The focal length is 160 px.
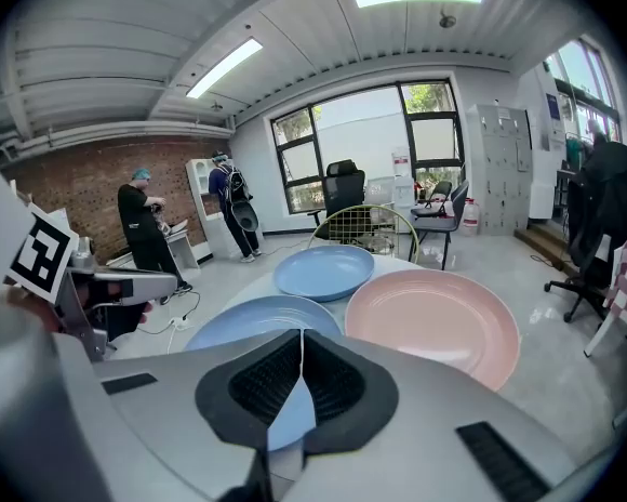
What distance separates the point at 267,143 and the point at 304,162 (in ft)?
2.870

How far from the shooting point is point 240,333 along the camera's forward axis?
26.5 centimetres

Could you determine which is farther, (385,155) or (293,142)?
(293,142)

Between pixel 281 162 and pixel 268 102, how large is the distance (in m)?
1.278

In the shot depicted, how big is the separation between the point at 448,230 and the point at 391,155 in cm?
149.3

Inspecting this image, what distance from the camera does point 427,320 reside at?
22.0 centimetres

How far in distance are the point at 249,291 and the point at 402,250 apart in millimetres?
1958

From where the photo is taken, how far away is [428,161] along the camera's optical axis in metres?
2.289

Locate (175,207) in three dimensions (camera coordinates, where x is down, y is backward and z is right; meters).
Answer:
(-0.772, -2.285, -2.416)

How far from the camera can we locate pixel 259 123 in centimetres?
280.2

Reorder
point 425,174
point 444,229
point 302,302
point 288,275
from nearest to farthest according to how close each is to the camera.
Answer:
1. point 302,302
2. point 288,275
3. point 444,229
4. point 425,174

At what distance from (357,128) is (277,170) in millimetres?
1793

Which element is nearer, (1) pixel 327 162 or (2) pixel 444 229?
(2) pixel 444 229

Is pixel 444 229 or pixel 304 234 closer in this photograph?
pixel 444 229

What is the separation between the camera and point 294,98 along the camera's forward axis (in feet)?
7.810

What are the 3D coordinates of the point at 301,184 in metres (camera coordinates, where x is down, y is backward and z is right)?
(-1.423, -3.348, -0.256)

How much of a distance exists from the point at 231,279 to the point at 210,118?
3.370 meters

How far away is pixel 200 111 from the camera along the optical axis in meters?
2.109

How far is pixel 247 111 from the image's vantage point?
2653 millimetres

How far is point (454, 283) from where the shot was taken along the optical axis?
244 millimetres

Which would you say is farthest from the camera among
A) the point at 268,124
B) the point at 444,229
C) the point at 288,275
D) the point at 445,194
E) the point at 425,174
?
the point at 268,124

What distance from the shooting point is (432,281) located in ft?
0.901

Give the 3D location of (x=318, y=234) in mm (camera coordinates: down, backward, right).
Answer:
(-167, -1621, 49)
